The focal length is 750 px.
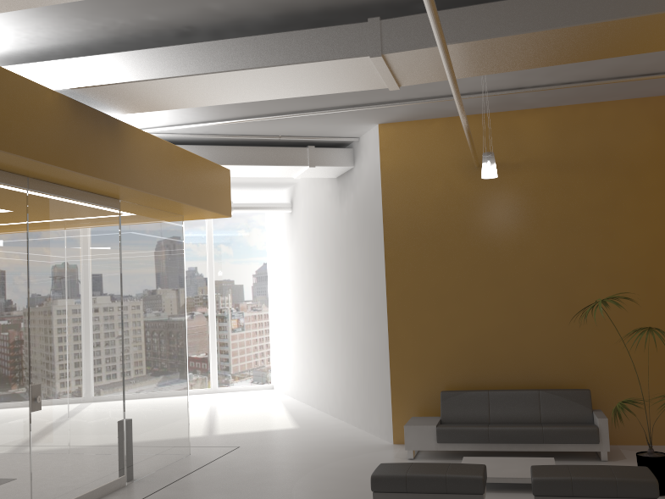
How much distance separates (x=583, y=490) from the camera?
20.7ft

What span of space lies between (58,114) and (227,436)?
6.35 metres

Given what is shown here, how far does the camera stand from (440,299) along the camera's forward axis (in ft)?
34.0

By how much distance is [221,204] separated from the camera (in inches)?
415

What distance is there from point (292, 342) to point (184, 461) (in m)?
6.43

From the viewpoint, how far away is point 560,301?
9992mm

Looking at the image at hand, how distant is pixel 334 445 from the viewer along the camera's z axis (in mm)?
10500

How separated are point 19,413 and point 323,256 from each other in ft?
24.5

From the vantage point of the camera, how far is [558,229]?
1005cm

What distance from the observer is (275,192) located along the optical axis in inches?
656

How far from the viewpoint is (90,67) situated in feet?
22.7

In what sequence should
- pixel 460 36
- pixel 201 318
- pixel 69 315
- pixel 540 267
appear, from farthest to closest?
1. pixel 201 318
2. pixel 540 267
3. pixel 69 315
4. pixel 460 36

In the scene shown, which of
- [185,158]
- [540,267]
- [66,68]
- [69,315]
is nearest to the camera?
[66,68]

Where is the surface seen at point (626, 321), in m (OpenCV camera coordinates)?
(3.81, 0.93, 9.78)

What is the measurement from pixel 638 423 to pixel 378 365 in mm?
3533

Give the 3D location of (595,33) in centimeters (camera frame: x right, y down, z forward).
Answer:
(213, -175, 611)

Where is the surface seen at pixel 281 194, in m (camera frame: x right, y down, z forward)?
(-1.14, -1.23, 16.82)

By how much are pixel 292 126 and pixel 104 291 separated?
3758 millimetres

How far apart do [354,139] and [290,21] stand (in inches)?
191

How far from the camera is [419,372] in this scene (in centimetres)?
1037

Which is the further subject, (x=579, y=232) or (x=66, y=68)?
(x=579, y=232)

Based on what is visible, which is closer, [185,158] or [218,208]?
[185,158]

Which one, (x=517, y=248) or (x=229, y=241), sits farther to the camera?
(x=229, y=241)
